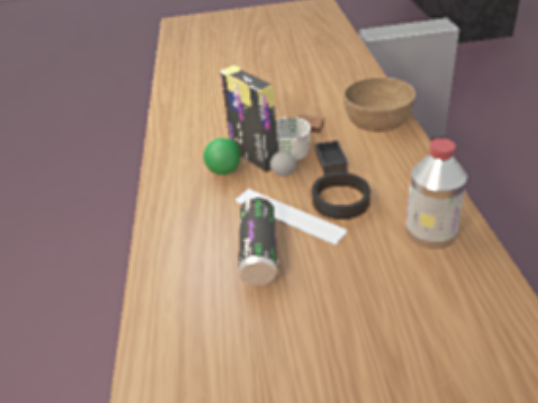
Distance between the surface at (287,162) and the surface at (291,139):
53 mm
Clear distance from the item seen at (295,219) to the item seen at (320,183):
11 mm
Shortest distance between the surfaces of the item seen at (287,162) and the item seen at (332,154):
43 mm
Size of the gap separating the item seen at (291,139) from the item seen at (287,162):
14 mm
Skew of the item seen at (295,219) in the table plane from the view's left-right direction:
37 degrees
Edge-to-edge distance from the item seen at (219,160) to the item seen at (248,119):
17 mm
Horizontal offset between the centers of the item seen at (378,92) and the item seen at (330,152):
170 mm
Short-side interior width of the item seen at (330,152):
36 mm
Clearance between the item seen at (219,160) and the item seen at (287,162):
53 mm
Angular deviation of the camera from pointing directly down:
51 degrees
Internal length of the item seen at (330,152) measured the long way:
64 mm
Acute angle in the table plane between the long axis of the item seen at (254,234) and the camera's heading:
2 degrees
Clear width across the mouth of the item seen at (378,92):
125 mm
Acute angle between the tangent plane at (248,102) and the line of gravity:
0 degrees
